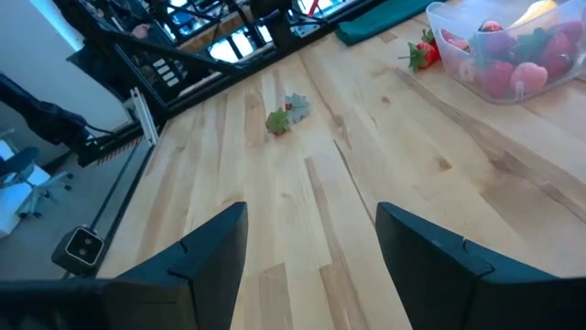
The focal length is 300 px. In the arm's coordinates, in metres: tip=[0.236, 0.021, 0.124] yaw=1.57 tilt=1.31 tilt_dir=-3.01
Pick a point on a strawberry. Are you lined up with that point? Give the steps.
Strawberry: pixel (424, 54)
Going straight down, the gripper lands: below the image
Offset right in the image ~ 0.127 m
Offset up in the image ~ 0.326 m
Image right, in the arm's axes = (cos(yaw), sin(yaw)) = (cos(1.57), sin(1.57)) = (0.001, 1.000)
Image up, in the arm's axes = (-sin(yaw), cos(yaw)) = (-1.000, 0.001)
Move = offset right * image right + offset up * image up = 0.127 * (0.001, 1.000) + 0.326 * (-1.000, 0.001) = (-0.326, 0.127) m
New position = tip + move = (0.236, 0.021) + (-0.326, 0.127) = (-0.090, 0.148) m
Length of the move = sqrt((-0.326)**2 + 0.127**2) = 0.350 m
Lined up (within 0.02 m)? 0.350 >= 0.02, so no
